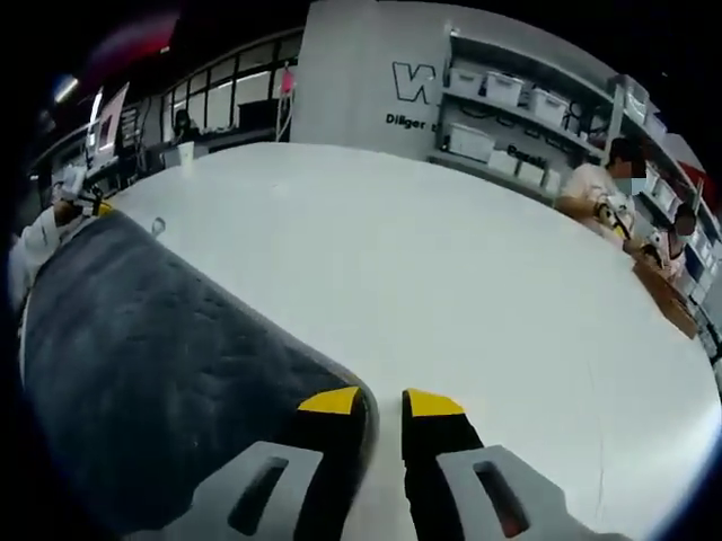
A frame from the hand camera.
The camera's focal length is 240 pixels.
Is the distance from the camera to pixel (454, 87) greater than the distance to pixel (291, 203)?
yes
Pixel (484, 434) — depth, in centimetres?
about 10.9 centimetres
closer one? pixel (328, 230) / pixel (533, 153)
pixel (328, 230)
Could you estimate how far pixel (328, 319) is from the camera, in centimetres?
about 16.8 centimetres
